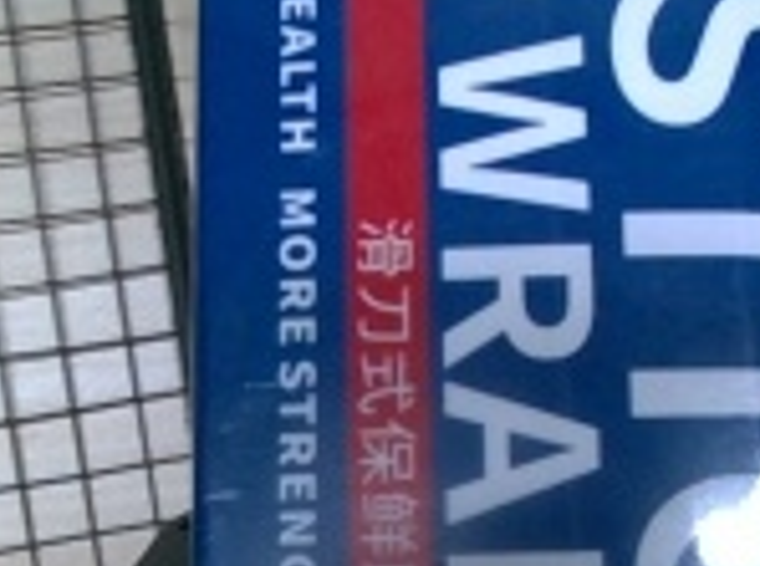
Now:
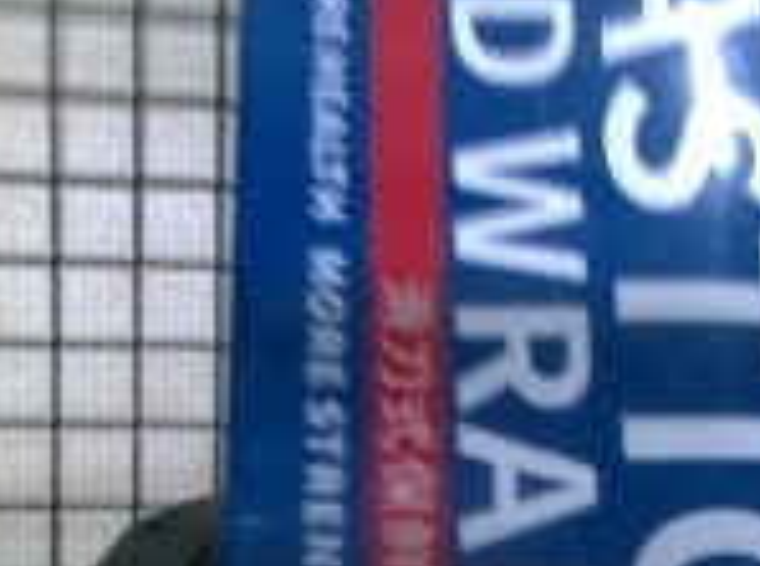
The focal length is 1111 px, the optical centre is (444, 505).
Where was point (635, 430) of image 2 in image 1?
moved
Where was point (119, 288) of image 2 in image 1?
out of view
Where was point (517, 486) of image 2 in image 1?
moved
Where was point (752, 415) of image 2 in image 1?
moved
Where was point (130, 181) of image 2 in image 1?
out of view
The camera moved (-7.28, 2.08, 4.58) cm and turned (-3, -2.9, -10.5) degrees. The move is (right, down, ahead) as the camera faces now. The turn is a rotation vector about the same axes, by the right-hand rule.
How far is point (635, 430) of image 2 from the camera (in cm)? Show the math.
Same point in image 1: it moved, so can't triangulate
Estimated depth ≈ 8.0 cm
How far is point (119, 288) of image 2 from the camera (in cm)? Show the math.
Same point in image 1: out of view, so can't triangulate
Estimated depth ≈ 17.8 cm
